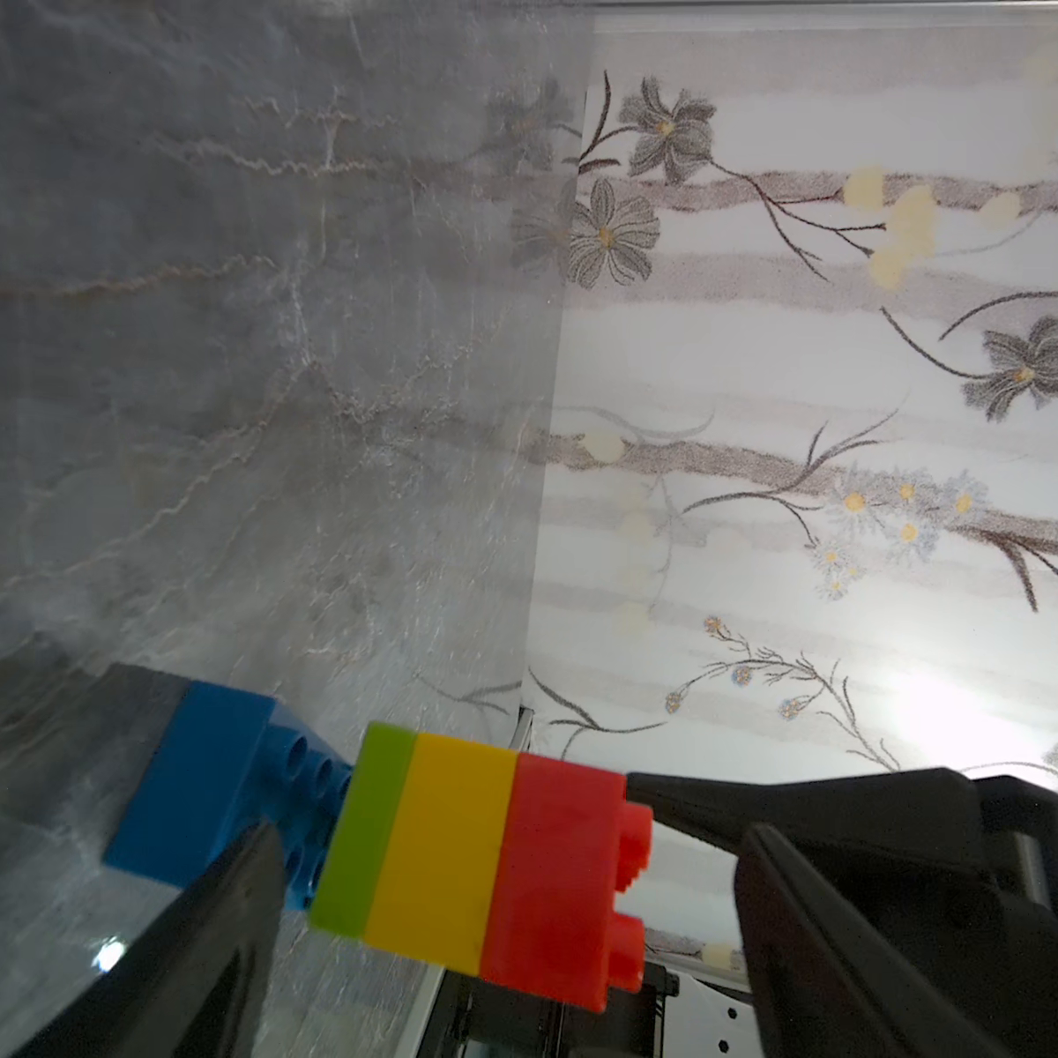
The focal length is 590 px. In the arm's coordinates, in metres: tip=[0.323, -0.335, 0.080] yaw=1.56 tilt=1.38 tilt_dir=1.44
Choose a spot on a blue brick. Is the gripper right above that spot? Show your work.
Blue brick: pixel (197, 788)
Going straight down, the gripper lands at: (501, 858)
Gap right in the picture ≈ 0.003 m
Gap up in the picture ≈ -0.002 m
Picture right, in the arm's axes = (cos(yaw), sin(yaw)) = (cos(1.56), sin(1.56)) = (0.011, 1.000)
Picture up, in the arm's axes = (-sin(yaw), cos(yaw)) = (-1.000, 0.011)
Move = gap right × picture right + gap up × picture up = 0.003 × (0.011, 1.000) + (-0.002) × (-1.000, 0.011) = (0.002, 0.003) m
Goal = tip + move = (0.323, -0.335) + (0.002, 0.003) = (0.325, -0.332) m
Length of the move = √(0.002² + 0.003²) = 0.004 m
Lined up (within 0.02 m)? 0.004 < 0.02, so yes
